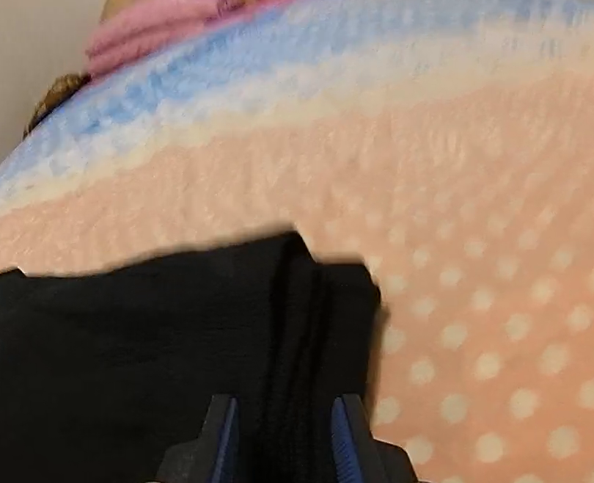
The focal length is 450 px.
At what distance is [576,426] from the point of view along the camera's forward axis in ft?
0.373

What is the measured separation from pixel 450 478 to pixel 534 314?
7.1 cm

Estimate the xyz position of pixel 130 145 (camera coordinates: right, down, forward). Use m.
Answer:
(-0.233, -0.140, 0.599)

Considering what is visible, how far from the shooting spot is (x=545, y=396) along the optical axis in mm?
127

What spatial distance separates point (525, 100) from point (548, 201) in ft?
0.509

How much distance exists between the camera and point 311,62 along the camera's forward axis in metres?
0.603

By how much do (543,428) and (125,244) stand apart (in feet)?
1.032

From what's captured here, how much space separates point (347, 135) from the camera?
1.187ft

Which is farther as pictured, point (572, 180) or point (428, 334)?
point (572, 180)

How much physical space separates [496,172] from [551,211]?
0.053m

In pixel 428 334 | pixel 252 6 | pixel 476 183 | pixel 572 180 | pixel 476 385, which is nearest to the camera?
pixel 476 385

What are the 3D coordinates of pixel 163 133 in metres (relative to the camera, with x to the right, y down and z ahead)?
(-0.177, -0.147, 0.575)

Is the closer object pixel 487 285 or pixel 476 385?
pixel 476 385

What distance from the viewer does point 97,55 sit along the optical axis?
4.976 ft

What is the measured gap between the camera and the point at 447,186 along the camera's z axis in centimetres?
23.9

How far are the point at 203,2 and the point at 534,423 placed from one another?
63.79 inches

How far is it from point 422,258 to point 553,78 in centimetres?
25.6

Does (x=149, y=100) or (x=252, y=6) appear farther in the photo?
(x=252, y=6)

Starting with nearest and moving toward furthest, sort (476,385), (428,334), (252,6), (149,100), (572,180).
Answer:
(476,385) → (428,334) → (572,180) → (149,100) → (252,6)

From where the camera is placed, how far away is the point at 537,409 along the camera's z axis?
125 millimetres

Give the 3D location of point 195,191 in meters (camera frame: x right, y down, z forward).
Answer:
(-0.085, -0.043, 0.373)

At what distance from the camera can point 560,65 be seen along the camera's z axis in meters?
0.347

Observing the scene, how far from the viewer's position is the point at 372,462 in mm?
83
